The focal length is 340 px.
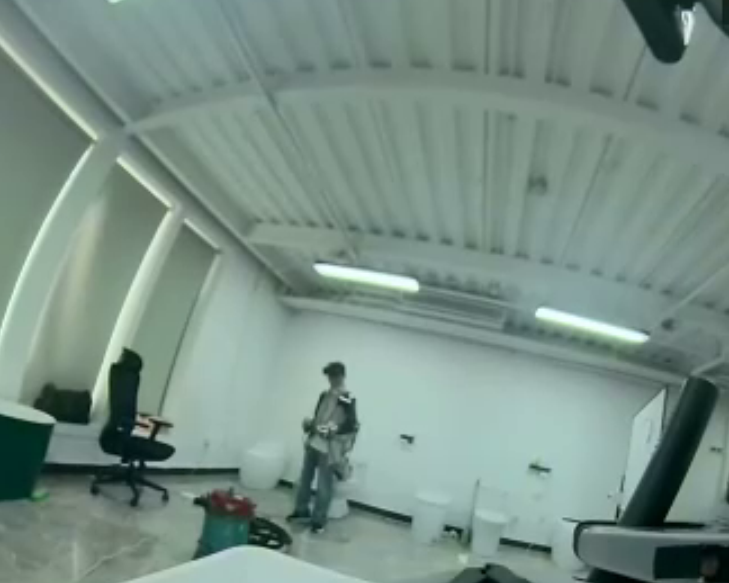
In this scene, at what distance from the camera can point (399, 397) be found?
4767 mm

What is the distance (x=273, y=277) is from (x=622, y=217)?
15.714 feet

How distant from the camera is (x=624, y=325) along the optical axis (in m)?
3.001

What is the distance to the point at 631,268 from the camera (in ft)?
8.902

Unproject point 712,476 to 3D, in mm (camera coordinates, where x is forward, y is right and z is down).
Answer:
(2739, 4999, 2420)

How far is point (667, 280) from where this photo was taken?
2.549m

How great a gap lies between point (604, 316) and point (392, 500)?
3755 mm

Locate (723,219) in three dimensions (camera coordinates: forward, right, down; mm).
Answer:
(1707, 2516, -772)

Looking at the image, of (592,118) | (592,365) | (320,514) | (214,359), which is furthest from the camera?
(214,359)

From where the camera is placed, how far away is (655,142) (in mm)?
1500

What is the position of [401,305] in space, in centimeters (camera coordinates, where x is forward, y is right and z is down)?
(486.5, 51.0, 17.8)

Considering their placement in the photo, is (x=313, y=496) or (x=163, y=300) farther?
(x=163, y=300)

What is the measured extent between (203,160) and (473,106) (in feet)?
9.591

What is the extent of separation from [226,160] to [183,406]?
2.844 metres

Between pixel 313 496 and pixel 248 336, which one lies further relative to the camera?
pixel 248 336

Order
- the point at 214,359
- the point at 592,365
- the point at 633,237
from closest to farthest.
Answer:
the point at 633,237 < the point at 592,365 < the point at 214,359

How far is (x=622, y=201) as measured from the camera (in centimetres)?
217.3

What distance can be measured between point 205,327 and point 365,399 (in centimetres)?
238.4

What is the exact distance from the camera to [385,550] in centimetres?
283.4

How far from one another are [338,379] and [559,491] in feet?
10.898

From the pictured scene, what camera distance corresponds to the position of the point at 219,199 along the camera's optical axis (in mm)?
4138

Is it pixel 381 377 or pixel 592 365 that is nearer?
pixel 592 365

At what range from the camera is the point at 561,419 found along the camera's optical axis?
12.818ft
